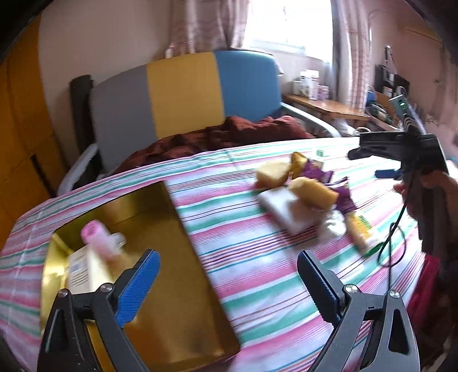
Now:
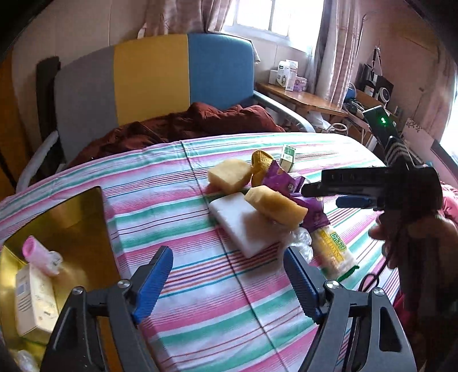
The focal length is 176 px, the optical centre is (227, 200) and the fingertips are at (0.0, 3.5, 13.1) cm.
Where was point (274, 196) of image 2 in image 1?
[312, 184]
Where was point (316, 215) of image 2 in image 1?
[345, 200]
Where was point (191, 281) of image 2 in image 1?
[248, 254]
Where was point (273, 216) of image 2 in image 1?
[312, 201]
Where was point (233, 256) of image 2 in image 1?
[281, 234]
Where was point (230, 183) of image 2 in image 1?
[274, 178]
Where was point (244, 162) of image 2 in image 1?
[284, 162]
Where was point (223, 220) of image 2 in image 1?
[271, 207]
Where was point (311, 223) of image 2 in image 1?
[342, 207]
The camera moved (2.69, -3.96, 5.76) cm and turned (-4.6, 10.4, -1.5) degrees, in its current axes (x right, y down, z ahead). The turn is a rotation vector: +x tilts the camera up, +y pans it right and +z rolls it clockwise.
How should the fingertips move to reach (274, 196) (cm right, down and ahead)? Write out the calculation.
In image 1: (312, 184)
Lens distortion: too large to triangulate
Estimated depth ≈ 20.4 cm
Right of the camera = (x - centre x) × depth / focal length = (274 - 227) × 20.4 / 176 = 5.4 cm
Down from the camera = (y - centre y) × depth / focal length = (196 - 200) × 20.4 / 176 = -0.5 cm
From the fingertips = (right, down, depth) - fingertips = (5.4, -0.5, 20.4) - (0.0, 3.5, 13.1) = (5.4, -4.0, 7.3) cm
Would closing now pinch that exact spot? no
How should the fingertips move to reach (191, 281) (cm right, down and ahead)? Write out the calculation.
In image 1: (248, 254)
Lens distortion: too large to triangulate
Estimated depth ≈ 19.0 cm
Right of the camera ≈ -4.3 cm
Down from the camera ≈ 9.7 cm
From the fingertips = (right, down, depth) - fingertips = (-4.3, 9.7, 19.0) - (0.0, 3.5, 13.1) = (-4.3, 6.2, 5.9) cm
Would closing now pinch that exact spot? no
